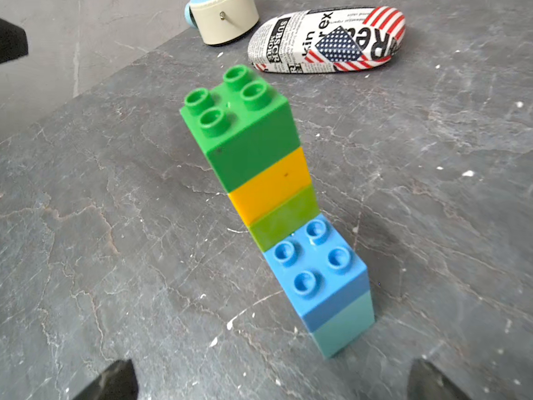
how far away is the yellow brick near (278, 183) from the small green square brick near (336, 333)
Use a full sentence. Between the small green square brick near (336, 333) and the yellow brick near (278, 183), the distance is 7.2 cm.
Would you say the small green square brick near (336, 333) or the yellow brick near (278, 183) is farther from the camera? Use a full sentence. Looking at the small green square brick near (336, 333) and the yellow brick near (278, 183), the one further back is the small green square brick.
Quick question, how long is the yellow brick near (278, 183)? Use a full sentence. Taking its longest dimension, the yellow brick near (278, 183) measures about 3.0 cm.
